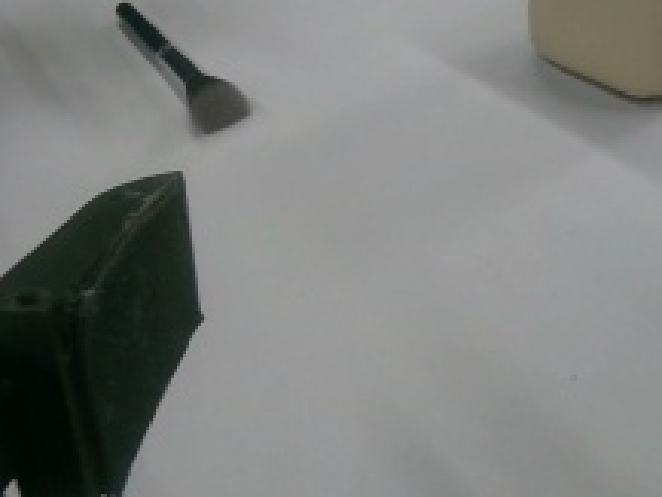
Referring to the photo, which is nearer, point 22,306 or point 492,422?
point 22,306

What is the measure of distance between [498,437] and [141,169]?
204mm

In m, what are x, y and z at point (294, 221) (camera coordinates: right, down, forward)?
(-0.014, -0.011, 0.265)

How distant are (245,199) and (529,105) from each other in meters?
0.129

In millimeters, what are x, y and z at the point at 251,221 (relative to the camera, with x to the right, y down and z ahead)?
(-31, -11, 271)

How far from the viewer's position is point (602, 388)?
0.608ft

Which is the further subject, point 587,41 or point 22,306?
point 587,41

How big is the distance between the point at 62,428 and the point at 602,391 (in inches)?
6.16

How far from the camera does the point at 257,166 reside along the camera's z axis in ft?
0.963

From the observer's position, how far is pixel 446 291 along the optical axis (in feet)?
0.731

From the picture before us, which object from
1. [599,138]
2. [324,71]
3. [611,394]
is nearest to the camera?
[611,394]

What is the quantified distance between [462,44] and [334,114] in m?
0.079

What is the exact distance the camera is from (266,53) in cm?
36.0

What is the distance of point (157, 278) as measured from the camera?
0.088 meters

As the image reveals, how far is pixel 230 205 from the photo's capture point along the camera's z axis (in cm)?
27.9

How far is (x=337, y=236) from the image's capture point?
25.3 cm

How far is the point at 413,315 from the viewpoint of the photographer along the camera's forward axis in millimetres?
219

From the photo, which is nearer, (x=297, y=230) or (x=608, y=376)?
(x=608, y=376)

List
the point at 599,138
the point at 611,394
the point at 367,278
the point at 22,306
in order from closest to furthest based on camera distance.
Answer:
the point at 22,306 < the point at 611,394 < the point at 367,278 < the point at 599,138

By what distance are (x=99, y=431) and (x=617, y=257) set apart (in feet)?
0.616

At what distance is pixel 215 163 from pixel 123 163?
47 millimetres

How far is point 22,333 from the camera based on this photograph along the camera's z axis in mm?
69

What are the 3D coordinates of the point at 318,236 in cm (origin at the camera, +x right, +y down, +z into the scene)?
(-0.4, -0.5, 25.6)
